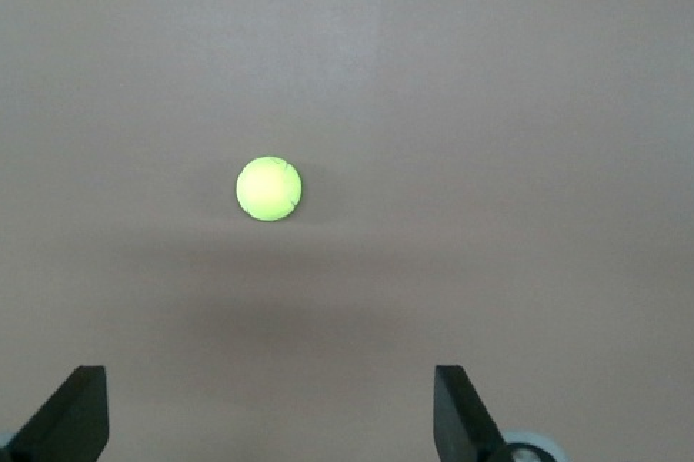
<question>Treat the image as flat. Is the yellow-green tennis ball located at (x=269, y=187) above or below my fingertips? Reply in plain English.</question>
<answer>The yellow-green tennis ball located at (x=269, y=187) appears above the fingertips in the image.</answer>
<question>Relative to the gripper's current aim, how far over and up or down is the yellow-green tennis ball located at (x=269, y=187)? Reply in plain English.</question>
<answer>1.1 in to the left and 0.3 in up to line up with the yellow-green tennis ball located at (x=269, y=187).</answer>
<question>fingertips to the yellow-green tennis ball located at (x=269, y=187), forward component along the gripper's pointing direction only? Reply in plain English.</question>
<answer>15.3 in or so.</answer>
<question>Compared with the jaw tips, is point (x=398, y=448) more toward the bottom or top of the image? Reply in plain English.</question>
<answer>Point (x=398, y=448) is closer to the bottom edge than the jaw tips.</answer>
